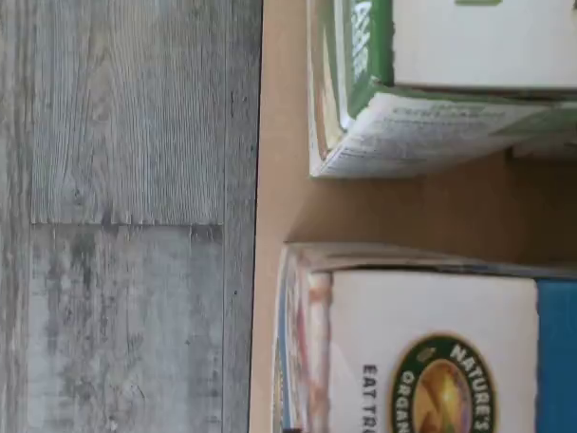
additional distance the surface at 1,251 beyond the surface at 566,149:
4.7 in
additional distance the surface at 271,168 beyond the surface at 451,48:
8.0 in
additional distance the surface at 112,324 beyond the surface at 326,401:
11.1 in
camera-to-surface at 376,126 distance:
6.0 in
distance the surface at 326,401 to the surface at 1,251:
13.8 in
